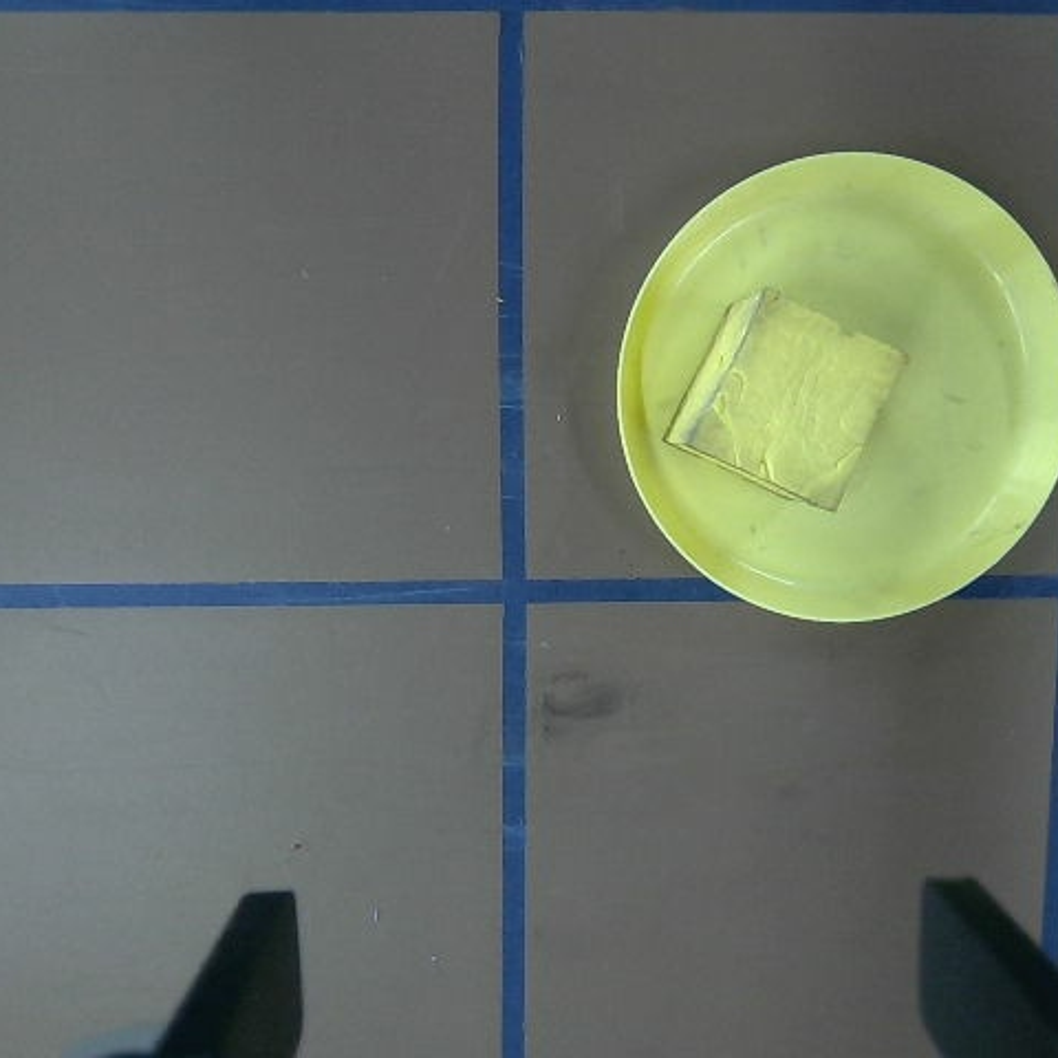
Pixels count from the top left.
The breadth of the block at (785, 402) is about 65 millimetres.
